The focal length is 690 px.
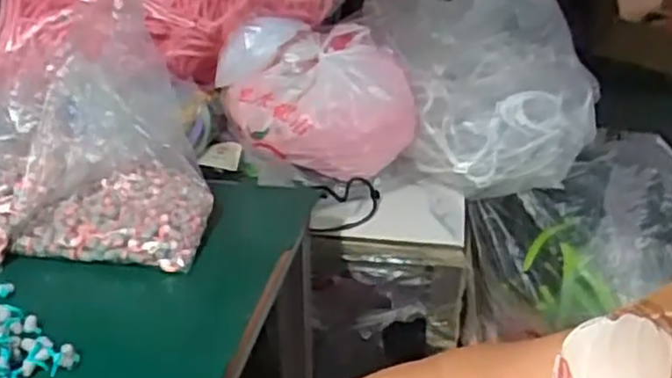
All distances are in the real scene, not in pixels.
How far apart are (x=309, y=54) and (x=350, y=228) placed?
0.787 feet

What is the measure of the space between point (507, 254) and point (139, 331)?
503 millimetres

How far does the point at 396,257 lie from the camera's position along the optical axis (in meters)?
0.886

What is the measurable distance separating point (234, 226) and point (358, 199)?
0.196m

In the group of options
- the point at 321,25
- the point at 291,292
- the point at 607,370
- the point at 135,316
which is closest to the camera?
the point at 607,370

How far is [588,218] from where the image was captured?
3.034 feet

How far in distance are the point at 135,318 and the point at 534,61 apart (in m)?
0.648

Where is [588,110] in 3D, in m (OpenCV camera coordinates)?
(0.363, -0.113, 1.018)

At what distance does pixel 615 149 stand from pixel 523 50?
0.604 ft

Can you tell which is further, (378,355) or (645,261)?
(378,355)

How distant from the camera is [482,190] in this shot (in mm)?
960

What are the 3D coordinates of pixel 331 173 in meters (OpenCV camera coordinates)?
(-0.006, -0.020, 0.916)

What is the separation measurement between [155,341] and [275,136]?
307 mm

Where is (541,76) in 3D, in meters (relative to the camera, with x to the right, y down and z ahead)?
(0.293, -0.161, 1.009)

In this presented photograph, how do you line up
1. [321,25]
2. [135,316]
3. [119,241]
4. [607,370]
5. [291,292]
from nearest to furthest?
[607,370] → [119,241] → [135,316] → [291,292] → [321,25]

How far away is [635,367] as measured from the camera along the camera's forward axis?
30.6 centimetres

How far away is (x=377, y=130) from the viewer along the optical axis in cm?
88.2

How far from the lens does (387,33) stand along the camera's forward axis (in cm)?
100.0

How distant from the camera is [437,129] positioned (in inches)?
38.09

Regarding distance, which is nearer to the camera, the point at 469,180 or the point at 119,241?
the point at 119,241

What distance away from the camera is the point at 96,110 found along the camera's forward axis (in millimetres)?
731

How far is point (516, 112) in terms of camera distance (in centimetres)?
93.9
